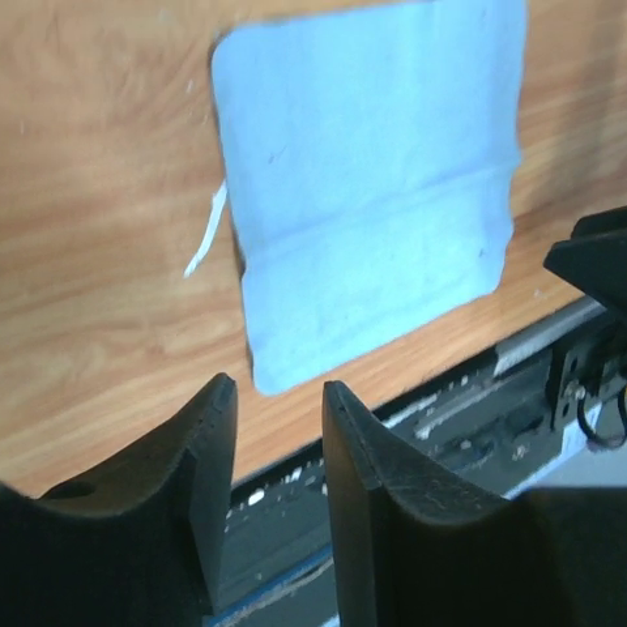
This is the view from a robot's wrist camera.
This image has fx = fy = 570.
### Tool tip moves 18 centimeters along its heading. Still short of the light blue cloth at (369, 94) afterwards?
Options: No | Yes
No

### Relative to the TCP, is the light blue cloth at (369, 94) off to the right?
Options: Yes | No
Yes

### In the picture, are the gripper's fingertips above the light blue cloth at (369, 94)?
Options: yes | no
no

